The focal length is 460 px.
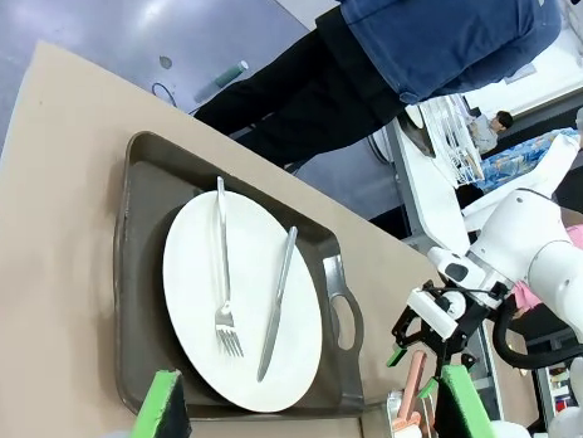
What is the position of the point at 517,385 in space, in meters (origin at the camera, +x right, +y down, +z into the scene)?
(1.192, 0.865, 2.095)

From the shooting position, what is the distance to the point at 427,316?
1.865ft

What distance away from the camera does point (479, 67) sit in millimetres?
1073

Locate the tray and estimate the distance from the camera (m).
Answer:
(145, 261), 0.422 m

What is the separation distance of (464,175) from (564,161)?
0.480 metres

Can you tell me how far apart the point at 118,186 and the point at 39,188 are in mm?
90

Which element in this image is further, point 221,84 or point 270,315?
point 221,84

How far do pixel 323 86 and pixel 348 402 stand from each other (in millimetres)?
849

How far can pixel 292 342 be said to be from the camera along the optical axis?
53.3 centimetres

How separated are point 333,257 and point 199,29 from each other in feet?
7.308

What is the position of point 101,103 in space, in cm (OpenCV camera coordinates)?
(-20.3, -12.5, 45.0)

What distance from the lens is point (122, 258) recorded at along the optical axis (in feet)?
1.287

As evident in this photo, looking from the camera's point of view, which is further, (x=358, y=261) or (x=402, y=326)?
(x=358, y=261)

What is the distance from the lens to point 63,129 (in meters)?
0.400

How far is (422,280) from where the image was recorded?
1052mm

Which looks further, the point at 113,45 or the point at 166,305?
the point at 113,45

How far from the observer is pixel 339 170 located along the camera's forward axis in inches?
116.39

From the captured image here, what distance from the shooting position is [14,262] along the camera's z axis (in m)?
0.314
